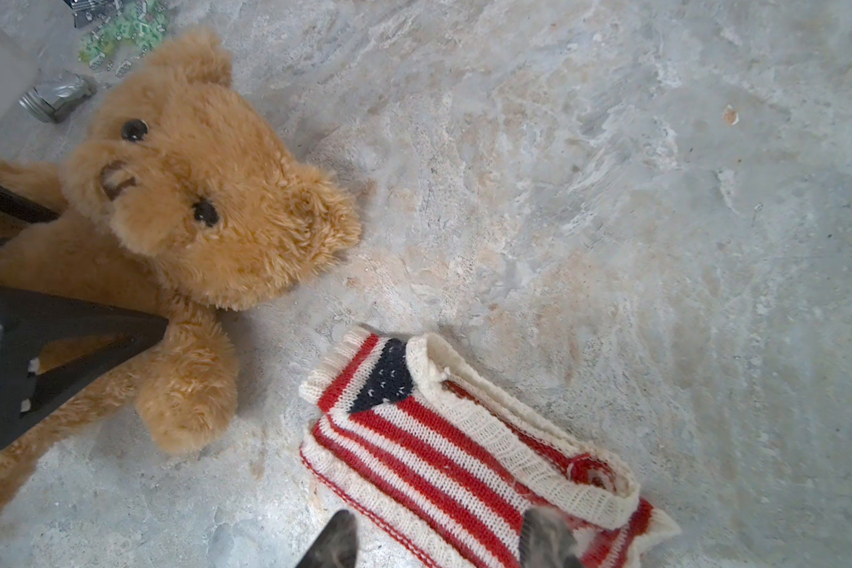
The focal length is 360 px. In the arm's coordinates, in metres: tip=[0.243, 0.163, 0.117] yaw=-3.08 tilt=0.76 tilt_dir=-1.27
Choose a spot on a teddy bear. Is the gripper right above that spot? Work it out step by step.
Teddy bear: at (203, 164)
Spot straight below the gripper: (468, 482)
Offset right in the picture ≈ -0.123 m
Offset up in the picture ≈ 0.148 m
Picture right, in the arm's axes = (cos(yaw), sin(yaw)) = (cos(-3.08), sin(-3.08)) = (-0.998, -0.062)
Picture up, in the arm's axes = (-sin(yaw), cos(yaw)) = (0.062, -0.998)
Move = offset right · picture right + offset up · picture up = -0.123 · (-0.998, -0.062) + 0.148 · (0.062, -0.998) = (0.132, -0.140) m
New position = tip + move = (0.243, 0.163) + (0.132, -0.140) = (0.375, 0.023) m
Distance to move = √(0.132² + (-0.140)²) = 0.192 m
Lined up (within 0.02 m)? 0.192 ≥ 0.02, so no
